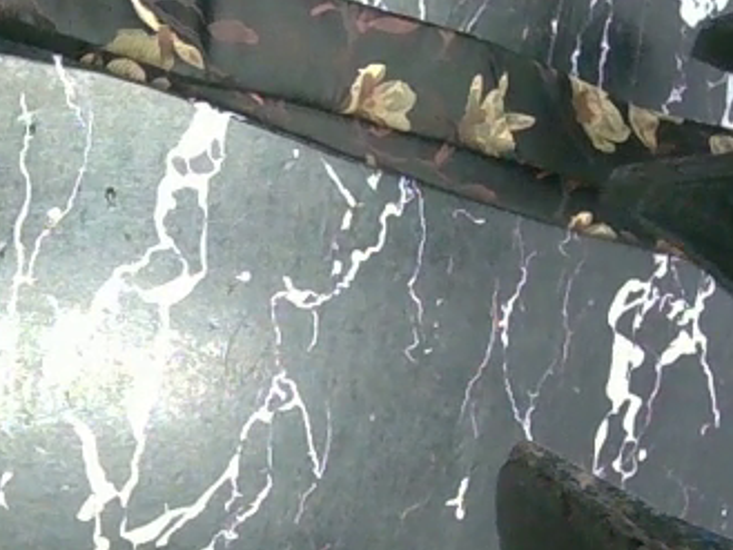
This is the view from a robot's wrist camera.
**Need depth of the spot at pixel 188,194 from the camera. (in m) No need to be exact. Return JSON.**
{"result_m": 0.27}

**If you stretched a string from the spot at pixel 232,45 straight to the spot at pixel 188,194, how long would it be, in m? No need to be exact. Return JSON.**
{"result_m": 0.04}

**Camera-wise, the spot at pixel 460,110 or the spot at pixel 232,45, which is closer? Return JSON.**
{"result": "spot at pixel 232,45"}

**What's the depth to the spot at pixel 598,81, in m? No need to be exact. Return JSON.**
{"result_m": 0.35}

**Less than 0.2 m from the camera: is that where the spot at pixel 252,299 is? Return JSON.**
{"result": false}

**How much farther from the camera is the spot at pixel 493,283 than the spot at pixel 32,59, in m? No need to be exact. Return JSON.**
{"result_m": 0.10}

